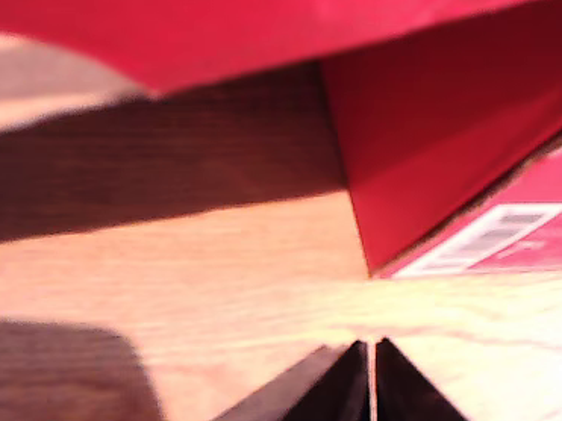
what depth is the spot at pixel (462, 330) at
Roughly 17.3 centimeters.
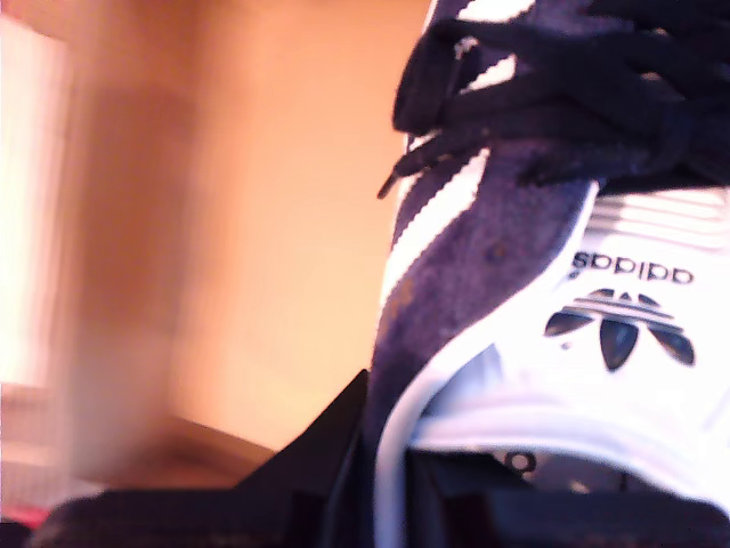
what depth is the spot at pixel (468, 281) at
Roughly 7.4 centimeters.
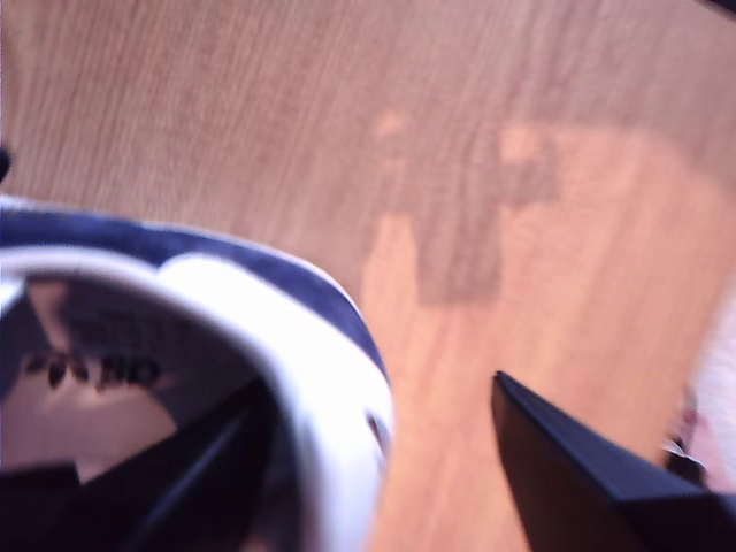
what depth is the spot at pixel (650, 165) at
Roughly 19.4 centimeters.
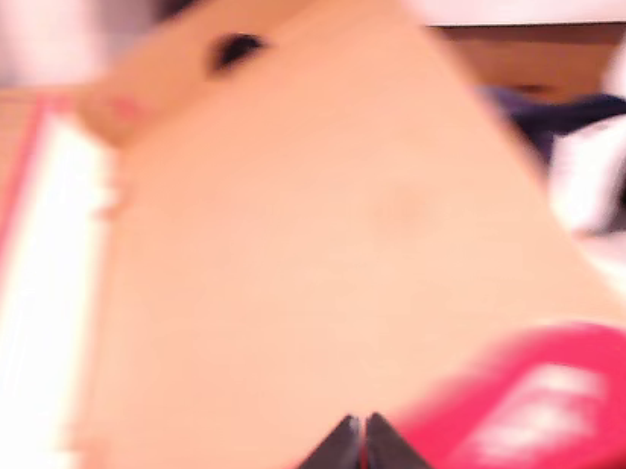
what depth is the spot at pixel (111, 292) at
Roughly 32.1 centimeters.
